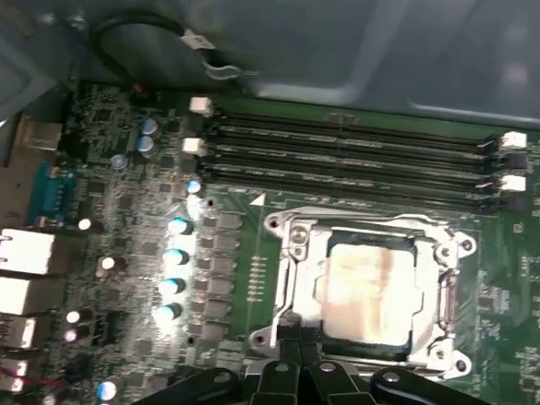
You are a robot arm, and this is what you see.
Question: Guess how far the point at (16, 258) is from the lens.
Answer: approx. 6 inches

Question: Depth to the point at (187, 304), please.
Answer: approx. 7 inches

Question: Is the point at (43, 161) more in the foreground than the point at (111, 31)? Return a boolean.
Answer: false

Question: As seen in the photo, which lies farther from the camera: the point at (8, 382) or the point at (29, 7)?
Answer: the point at (8, 382)

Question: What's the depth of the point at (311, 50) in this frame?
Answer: approx. 6 inches

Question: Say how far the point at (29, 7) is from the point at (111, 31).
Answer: approx. 1 inch

